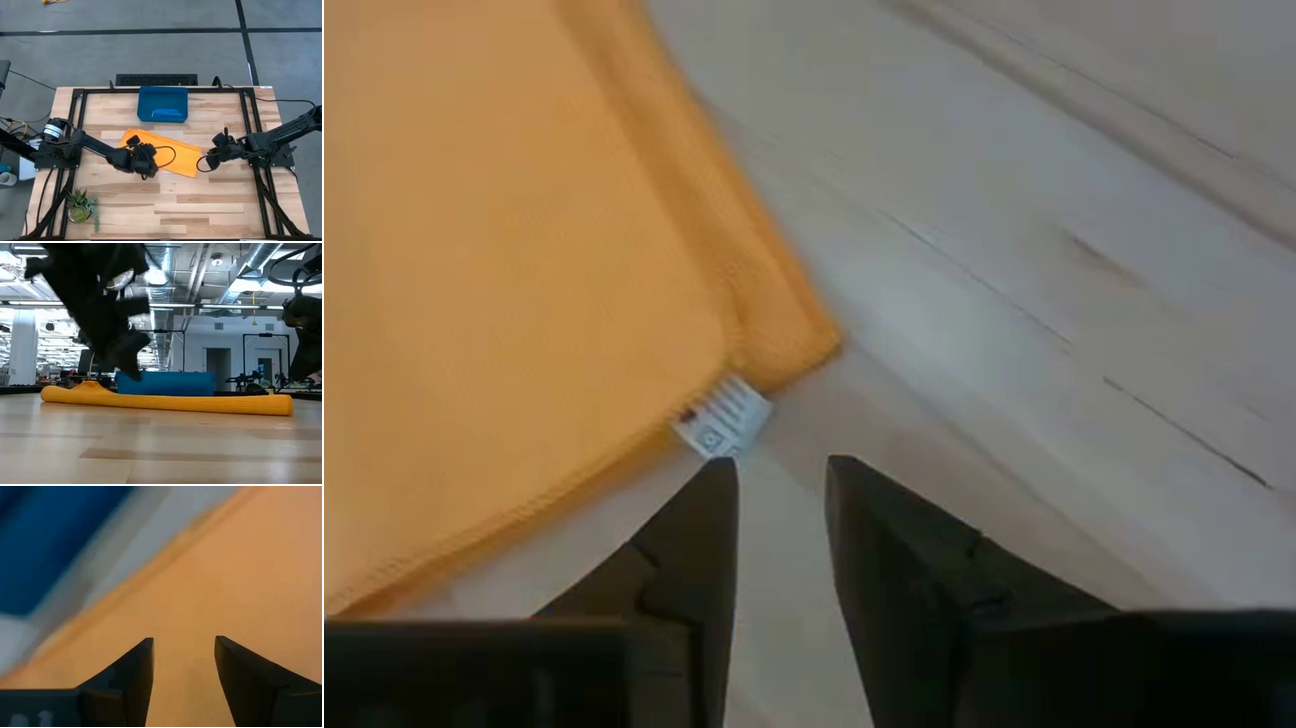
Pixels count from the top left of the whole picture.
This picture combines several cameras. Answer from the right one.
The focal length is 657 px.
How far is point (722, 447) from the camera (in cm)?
16.0
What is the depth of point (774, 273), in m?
0.166
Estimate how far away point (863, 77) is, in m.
0.174
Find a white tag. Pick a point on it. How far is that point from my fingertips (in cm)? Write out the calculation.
Where the fingertips would meet: at (782, 480), depth ~ 10.9 cm
White tag: at (726, 421), depth ~ 16.0 cm
Forward = object depth - fingertip depth = 16.0 - 10.9 = 5.1 cm
Right of the fingertips ~ -0.9 cm
Down from the fingertips ~ -0.5 cm
Straight-line distance = sqrt(forward**2 + right**2 + down**2) = sqrt(5.1**2 + (-0.9)**2 + (-0.5)**2) = 5.2 cm
